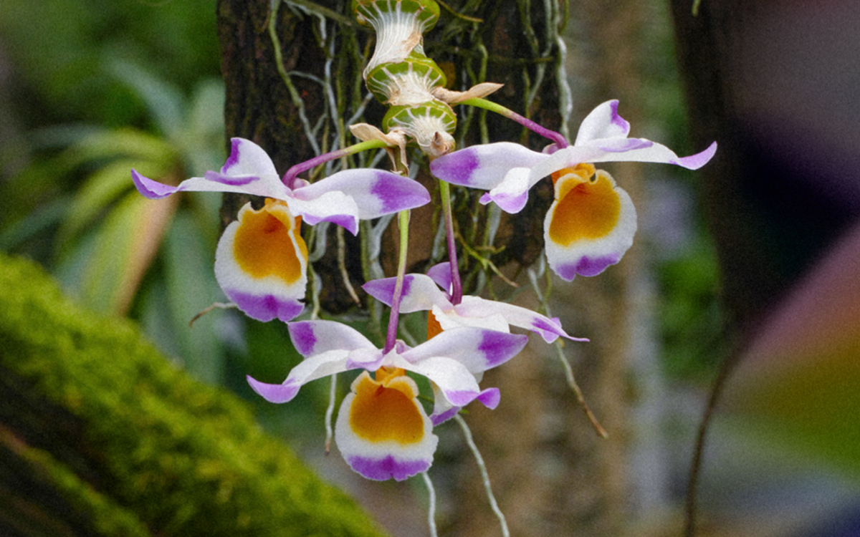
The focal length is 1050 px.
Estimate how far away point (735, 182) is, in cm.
26.9
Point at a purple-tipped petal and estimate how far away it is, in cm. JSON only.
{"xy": [483, 164], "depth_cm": 18.1}
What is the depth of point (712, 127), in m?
0.263
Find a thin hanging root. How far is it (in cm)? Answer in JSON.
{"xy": [562, 357], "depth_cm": 23.0}
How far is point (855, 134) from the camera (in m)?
0.255
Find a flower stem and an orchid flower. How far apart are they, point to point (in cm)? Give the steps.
Flower stem: at (400, 280), depth ~ 18.5 cm
Orchid flower: at (276, 226), depth ~ 18.9 cm
Offset in the image plane ~ 2.4 cm
Depth offset = 18.9 - 18.5 = 0.4 cm
Total distance = sqrt(offset in the image plane**2 + depth offset**2) = sqrt(2.4**2 + 0.4**2) = 2.4 cm
